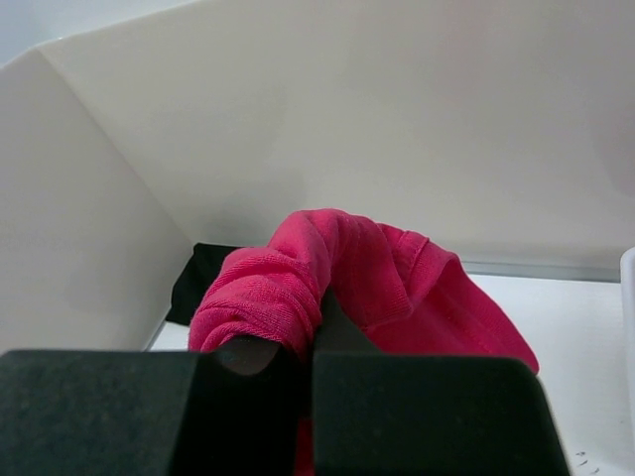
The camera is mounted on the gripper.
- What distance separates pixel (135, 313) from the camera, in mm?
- 884 mm
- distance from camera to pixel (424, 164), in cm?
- 62.5 cm
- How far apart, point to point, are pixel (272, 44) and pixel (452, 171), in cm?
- 33.3 cm
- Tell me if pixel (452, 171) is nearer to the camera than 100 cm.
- yes
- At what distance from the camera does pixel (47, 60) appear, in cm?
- 68.9 cm
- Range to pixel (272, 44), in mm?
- 545 mm
